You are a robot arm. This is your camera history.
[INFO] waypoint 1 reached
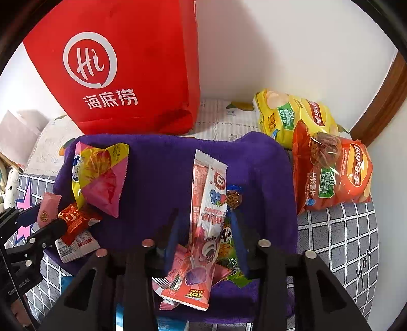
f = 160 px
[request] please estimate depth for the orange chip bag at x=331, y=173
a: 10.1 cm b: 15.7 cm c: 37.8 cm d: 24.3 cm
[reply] b
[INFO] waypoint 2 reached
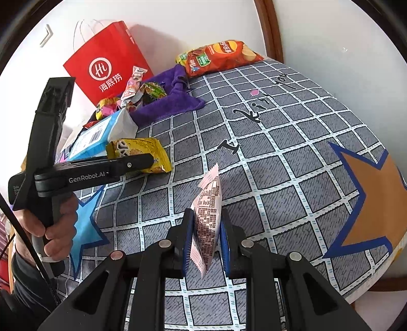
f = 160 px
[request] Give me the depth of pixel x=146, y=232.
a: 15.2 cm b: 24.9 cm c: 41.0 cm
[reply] a
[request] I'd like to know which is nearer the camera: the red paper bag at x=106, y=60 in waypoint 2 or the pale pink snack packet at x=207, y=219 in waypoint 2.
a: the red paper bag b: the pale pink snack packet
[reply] b
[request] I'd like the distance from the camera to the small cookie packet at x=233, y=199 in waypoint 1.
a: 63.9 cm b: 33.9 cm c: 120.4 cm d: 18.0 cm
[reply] d
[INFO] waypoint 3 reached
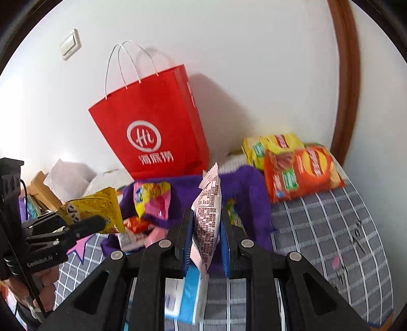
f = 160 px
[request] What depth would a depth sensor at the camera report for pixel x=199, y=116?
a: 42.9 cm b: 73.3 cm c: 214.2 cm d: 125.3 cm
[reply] a
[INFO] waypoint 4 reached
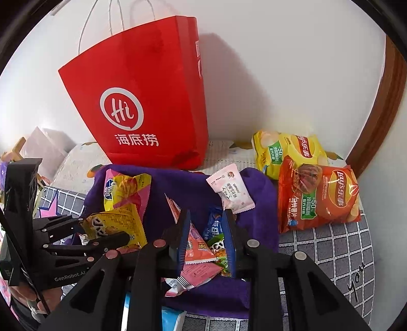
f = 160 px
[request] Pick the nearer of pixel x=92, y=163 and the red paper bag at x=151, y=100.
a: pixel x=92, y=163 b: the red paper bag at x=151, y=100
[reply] b
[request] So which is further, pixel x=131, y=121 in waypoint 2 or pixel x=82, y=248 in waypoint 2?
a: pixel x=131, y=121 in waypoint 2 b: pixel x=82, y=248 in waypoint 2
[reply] a
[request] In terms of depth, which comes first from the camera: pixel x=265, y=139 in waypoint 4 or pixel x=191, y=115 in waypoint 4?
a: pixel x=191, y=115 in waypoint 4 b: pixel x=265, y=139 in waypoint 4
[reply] a
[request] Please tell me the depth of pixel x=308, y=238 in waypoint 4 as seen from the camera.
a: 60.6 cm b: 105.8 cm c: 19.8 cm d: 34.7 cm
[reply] c
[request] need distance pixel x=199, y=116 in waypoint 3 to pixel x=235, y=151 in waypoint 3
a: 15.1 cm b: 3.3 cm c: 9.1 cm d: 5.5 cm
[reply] a
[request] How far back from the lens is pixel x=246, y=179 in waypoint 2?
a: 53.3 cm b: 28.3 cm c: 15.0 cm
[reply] c
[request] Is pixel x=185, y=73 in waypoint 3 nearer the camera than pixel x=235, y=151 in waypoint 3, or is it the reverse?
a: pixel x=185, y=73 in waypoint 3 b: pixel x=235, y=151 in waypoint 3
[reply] a
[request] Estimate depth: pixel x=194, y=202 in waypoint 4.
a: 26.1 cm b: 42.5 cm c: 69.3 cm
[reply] a
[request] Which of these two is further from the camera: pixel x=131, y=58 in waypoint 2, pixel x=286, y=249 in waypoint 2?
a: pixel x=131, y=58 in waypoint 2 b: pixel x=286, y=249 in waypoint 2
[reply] a
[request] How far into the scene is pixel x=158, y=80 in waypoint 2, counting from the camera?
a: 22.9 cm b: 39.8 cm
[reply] b
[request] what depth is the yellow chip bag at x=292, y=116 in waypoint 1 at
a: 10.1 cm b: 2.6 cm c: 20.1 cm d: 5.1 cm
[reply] c
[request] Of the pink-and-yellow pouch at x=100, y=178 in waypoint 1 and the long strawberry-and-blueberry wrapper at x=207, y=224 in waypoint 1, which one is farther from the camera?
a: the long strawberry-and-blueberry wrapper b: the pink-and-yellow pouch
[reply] b
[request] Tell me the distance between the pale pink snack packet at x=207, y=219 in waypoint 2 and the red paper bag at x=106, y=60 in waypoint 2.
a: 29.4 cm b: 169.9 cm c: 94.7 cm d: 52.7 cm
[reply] d
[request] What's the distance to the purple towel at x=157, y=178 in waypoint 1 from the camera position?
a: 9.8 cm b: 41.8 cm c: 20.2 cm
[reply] c
